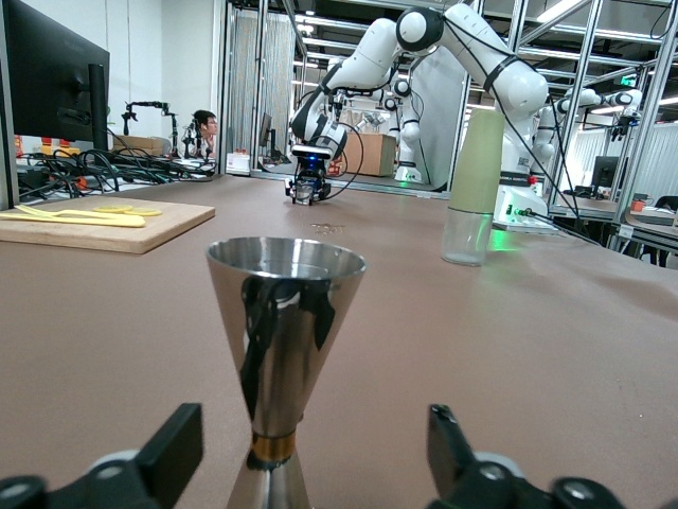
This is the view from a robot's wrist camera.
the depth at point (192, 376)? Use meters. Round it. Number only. 0.26
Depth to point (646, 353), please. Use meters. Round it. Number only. 0.38
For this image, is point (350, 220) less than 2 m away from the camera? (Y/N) Y
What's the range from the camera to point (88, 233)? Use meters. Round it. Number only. 0.51
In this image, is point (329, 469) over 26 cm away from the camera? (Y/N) N
